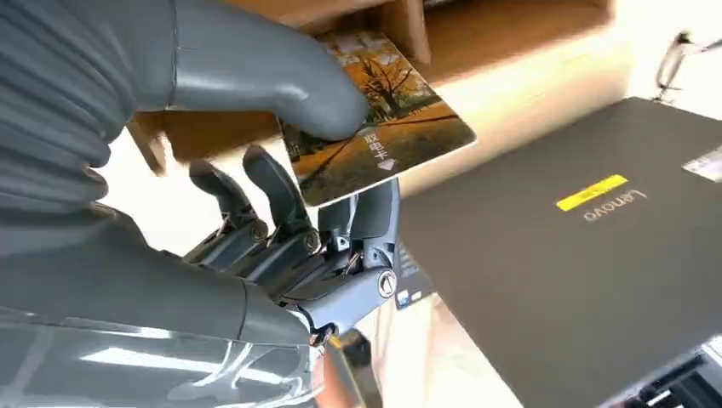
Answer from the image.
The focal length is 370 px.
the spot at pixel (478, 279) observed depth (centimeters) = 30.7
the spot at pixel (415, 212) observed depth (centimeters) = 39.6
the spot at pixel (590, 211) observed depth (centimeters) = 32.9
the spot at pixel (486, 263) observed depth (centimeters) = 31.6
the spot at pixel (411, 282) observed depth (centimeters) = 56.8
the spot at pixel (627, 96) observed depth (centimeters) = 45.7
